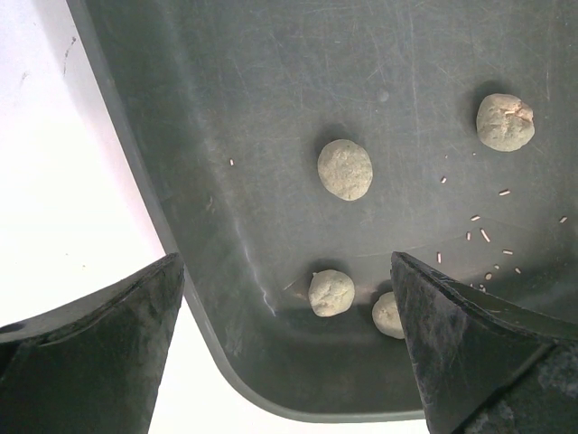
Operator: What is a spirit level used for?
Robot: A spirit level is used to check whether a surface is perfectly horizontal or vertical.
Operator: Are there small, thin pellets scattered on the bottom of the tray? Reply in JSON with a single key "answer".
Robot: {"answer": "yes"}
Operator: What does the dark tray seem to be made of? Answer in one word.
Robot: Plastic
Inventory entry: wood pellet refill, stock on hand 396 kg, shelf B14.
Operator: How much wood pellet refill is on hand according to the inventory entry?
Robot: There are 396 kg of wood pellet refill on hand.
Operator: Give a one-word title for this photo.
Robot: Clumps
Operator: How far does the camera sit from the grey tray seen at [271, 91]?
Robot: 20.9 centimetres
